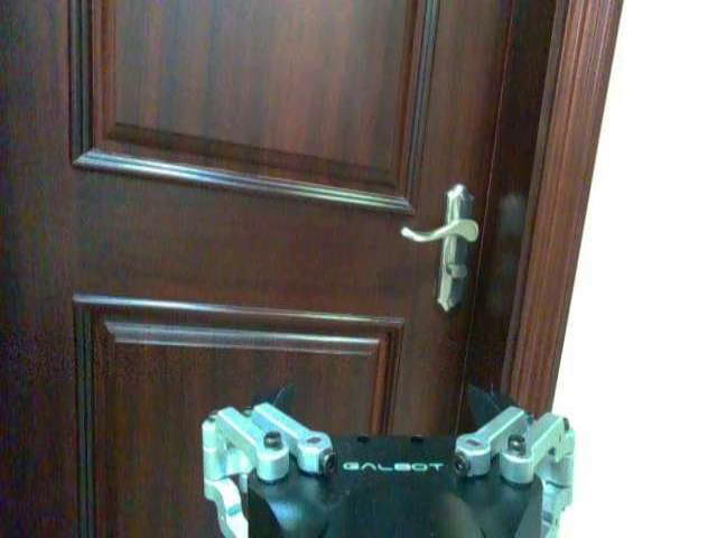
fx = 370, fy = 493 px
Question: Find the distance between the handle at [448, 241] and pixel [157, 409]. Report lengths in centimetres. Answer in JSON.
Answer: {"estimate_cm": 46.7}

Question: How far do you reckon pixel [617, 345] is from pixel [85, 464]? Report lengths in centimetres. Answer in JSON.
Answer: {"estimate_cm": 80.1}

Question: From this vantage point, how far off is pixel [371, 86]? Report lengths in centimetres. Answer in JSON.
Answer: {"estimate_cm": 51.6}

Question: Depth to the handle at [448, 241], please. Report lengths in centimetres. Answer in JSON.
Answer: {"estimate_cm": 56.3}

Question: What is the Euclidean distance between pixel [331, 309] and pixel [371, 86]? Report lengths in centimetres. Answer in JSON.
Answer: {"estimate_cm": 24.9}

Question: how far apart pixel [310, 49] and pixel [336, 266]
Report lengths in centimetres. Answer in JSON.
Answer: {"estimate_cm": 22.6}

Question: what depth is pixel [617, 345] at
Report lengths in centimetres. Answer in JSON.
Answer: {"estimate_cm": 56.4}

